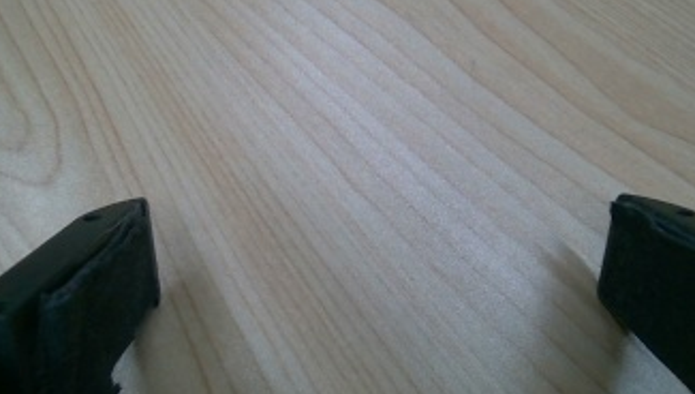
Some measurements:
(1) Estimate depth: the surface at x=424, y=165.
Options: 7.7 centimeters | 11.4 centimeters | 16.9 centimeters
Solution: 11.4 centimeters
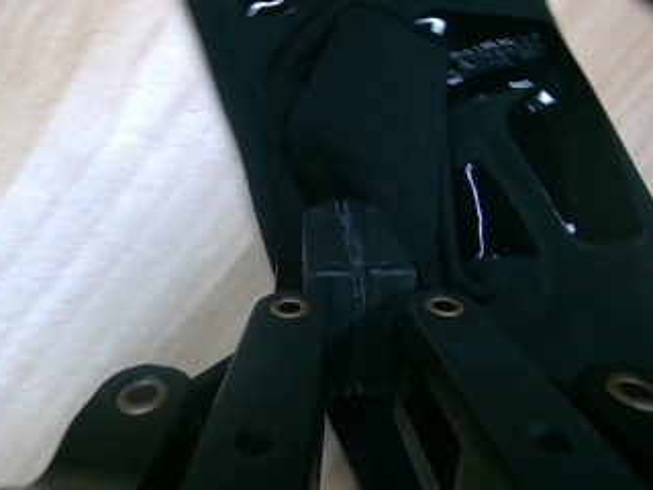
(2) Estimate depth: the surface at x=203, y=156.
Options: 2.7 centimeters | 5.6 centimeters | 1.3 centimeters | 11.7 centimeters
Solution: 11.7 centimeters
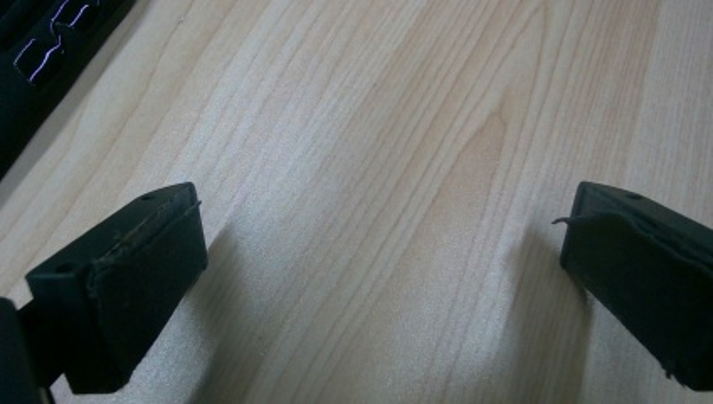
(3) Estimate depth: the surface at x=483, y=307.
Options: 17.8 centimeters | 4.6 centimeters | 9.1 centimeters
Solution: 9.1 centimeters
